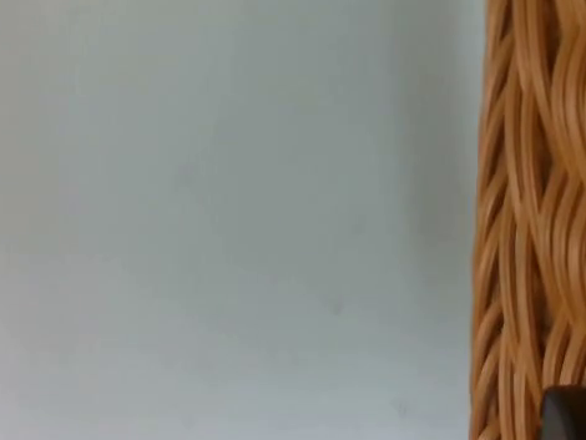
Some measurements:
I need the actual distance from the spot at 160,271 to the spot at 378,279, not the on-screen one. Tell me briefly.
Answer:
It's about 101 millimeters.
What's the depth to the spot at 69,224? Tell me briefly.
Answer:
About 312 millimeters.
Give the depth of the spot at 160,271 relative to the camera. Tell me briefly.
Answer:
It's 323 millimeters away.
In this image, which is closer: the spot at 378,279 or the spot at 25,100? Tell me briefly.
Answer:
It's the spot at 25,100.
